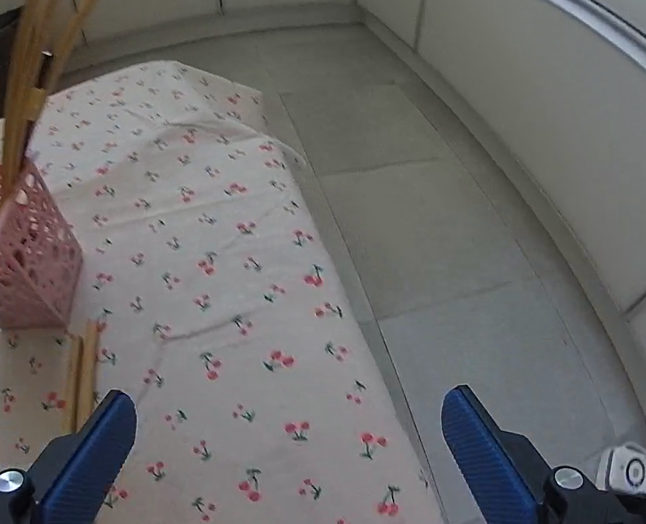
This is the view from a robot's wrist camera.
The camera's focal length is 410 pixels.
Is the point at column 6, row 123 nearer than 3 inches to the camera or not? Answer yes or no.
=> no
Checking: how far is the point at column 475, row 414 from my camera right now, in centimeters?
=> 9.5 centimeters
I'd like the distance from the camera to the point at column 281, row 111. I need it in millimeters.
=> 857 millimeters
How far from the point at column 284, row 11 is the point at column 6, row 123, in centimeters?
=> 113.9 centimeters
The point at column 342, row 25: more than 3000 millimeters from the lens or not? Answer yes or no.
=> no
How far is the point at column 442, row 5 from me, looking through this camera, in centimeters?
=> 72.4 centimeters
